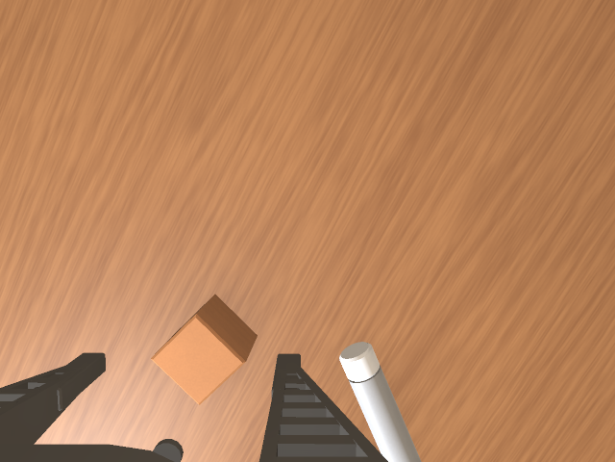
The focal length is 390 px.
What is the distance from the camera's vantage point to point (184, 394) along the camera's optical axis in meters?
0.173

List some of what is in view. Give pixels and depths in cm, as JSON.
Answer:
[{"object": "cube", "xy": [207, 349], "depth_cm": 14.2}, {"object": "marker", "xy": [378, 403], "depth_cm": 15.3}]

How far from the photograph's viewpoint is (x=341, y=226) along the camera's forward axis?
0.158 metres

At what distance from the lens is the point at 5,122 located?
0.160m

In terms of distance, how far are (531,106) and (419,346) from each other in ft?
0.341

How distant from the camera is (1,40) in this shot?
0.155 m

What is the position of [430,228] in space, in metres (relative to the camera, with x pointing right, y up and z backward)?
(0.050, 0.001, -0.157)

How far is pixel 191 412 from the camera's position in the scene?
0.571 ft

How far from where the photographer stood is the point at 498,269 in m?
0.157

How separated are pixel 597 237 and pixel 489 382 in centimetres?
7.3

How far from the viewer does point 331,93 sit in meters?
0.151

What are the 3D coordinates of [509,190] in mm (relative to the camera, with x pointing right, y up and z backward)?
(79, 16, -153)

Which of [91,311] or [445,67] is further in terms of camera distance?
[91,311]

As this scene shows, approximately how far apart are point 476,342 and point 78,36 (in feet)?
0.662

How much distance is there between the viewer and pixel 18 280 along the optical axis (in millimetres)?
169

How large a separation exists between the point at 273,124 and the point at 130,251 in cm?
8.0
